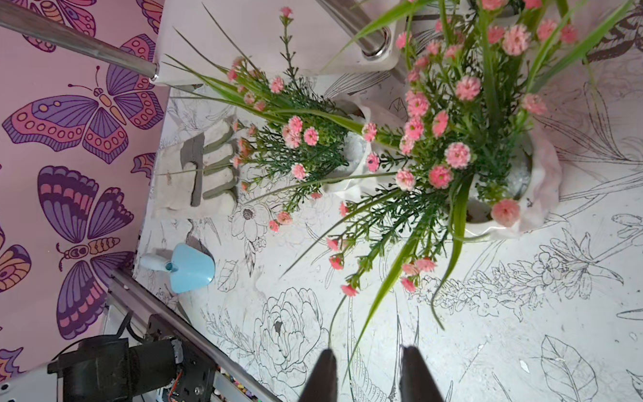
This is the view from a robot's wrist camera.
Depth of the pink plants at <463, 114> from the viewer, in cm? Around 14.3 cm.
Point <155, 232> is how far from the camera, in cm? Around 68.0 cm.
distance from camera to point <265, 153>, in cm? Around 25.6 cm.
Is point <212, 345> out past 40 cm from the camera? Answer yes or no. Yes.
Is point <589, 293> at less than 14 cm from the camera? Answer yes or no. No.
Which one's further back, point <303, 142> or point <84, 149>? Point <84, 149>.
dist point <155, 232> to the pink plants at <463, 114>, in cm? Around 66.3 cm.
